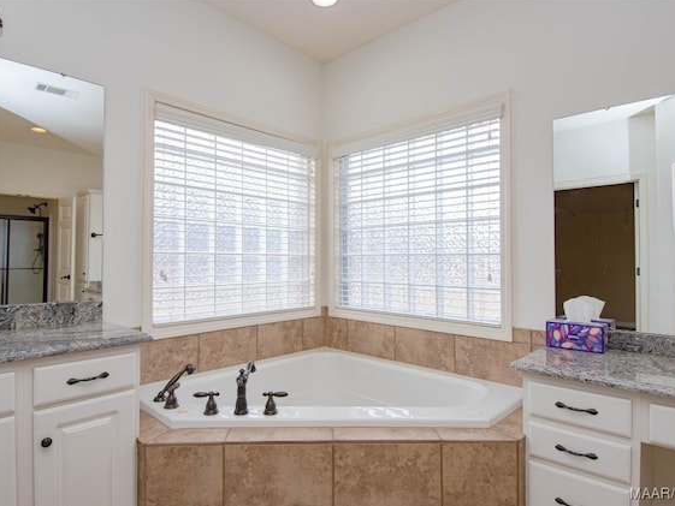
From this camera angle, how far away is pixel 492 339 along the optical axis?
7.68ft

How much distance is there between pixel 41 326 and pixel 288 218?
1.62 m

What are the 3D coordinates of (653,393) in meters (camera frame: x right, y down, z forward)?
(1.05, 0.47, 1.41)

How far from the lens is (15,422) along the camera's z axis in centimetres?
136

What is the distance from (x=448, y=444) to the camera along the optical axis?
1.68m

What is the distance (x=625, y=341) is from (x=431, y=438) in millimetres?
1049

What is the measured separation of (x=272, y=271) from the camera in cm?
287

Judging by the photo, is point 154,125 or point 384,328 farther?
point 384,328

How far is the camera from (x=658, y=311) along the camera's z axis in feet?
6.28

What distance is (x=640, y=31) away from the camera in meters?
1.93

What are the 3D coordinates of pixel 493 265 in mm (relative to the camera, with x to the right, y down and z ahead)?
(882, 68, 2367)

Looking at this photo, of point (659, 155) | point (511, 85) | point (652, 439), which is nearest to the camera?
point (652, 439)

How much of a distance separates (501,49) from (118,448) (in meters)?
2.72

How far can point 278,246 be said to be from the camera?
9.57 ft

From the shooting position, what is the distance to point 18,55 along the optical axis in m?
1.80

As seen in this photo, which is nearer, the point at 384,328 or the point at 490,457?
the point at 490,457

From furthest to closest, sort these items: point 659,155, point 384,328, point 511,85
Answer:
point 384,328 > point 511,85 > point 659,155

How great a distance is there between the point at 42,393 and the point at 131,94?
1531 mm

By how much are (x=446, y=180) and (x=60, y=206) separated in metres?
2.11

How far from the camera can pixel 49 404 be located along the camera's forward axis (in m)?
1.44

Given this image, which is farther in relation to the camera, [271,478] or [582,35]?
[582,35]

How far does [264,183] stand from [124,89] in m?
1.00

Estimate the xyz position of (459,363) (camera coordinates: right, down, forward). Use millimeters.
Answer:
(716, 654, 2468)
